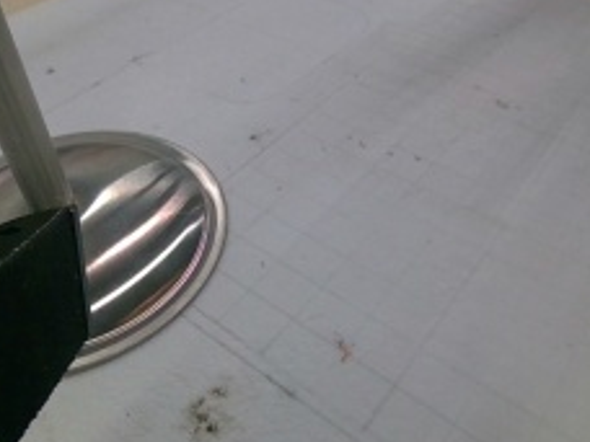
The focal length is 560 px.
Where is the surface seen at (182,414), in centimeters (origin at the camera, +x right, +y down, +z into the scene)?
(-4.0, 6.9, 20.2)

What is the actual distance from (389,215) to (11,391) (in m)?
0.211

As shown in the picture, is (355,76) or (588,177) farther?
(355,76)

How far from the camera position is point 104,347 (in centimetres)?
21.7

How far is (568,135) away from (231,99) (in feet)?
0.630

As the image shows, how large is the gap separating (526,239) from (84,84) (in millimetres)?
271

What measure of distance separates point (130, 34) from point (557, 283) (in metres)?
0.315

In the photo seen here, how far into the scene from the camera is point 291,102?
0.331m

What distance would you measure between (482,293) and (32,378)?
0.639 feet

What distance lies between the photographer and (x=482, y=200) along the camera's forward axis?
0.272m

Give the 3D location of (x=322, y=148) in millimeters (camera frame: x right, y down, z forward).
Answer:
(15, -39, 301)

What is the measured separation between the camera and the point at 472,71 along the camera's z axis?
35.1cm

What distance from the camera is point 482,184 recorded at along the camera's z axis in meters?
0.280

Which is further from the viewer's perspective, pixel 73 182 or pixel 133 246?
pixel 73 182

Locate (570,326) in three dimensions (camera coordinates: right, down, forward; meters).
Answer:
(0.110, 0.042, 0.223)

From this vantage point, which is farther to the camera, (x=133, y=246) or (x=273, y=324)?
(x=133, y=246)

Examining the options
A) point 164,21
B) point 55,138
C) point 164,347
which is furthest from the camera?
point 164,21

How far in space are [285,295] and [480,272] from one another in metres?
0.084

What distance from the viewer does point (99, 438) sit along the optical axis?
19.6 cm

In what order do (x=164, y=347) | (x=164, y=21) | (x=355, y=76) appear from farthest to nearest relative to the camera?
(x=164, y=21), (x=355, y=76), (x=164, y=347)

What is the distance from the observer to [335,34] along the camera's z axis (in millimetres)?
385

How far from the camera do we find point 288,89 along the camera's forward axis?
34.0cm

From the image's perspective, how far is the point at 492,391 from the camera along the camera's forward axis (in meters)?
0.205
